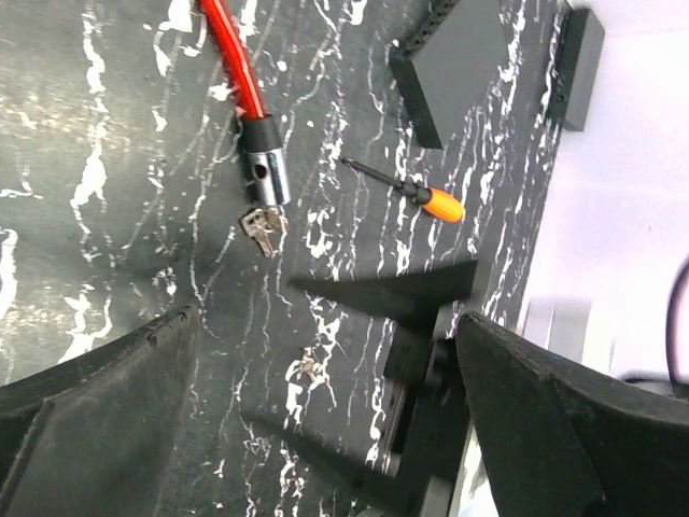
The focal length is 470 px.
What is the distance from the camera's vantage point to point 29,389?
8.1cm

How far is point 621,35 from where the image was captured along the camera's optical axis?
2.465 feet

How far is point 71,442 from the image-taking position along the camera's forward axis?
0.252ft

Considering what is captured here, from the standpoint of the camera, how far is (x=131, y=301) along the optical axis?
0.28 metres

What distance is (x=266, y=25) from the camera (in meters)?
0.31

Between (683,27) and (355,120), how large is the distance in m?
0.62

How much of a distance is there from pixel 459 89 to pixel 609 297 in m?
0.49

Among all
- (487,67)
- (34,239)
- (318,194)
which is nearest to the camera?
(34,239)

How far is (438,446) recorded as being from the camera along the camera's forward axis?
0.685 ft

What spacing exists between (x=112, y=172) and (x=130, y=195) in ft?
0.05

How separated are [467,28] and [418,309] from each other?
0.32 m

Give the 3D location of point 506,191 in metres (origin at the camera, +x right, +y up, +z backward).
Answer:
(0.228, 0.095, -0.661)

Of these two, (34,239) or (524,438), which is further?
(34,239)

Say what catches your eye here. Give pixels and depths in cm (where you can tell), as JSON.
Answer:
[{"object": "black box", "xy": [578, 65], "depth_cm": 69.8}, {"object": "red cable lock", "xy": [234, 59]}, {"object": "black slab", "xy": [455, 65], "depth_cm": 44.8}, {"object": "orange-handled screwdriver", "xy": [426, 198], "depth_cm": 47.7}, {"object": "key", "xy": [265, 226], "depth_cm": 34.1}]

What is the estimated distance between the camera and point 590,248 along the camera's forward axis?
77.2 centimetres

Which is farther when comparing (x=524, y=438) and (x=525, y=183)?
(x=525, y=183)

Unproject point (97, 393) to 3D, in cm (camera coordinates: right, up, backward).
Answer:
(-4.6, -2.5, -8.5)

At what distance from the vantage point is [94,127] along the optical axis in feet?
0.81
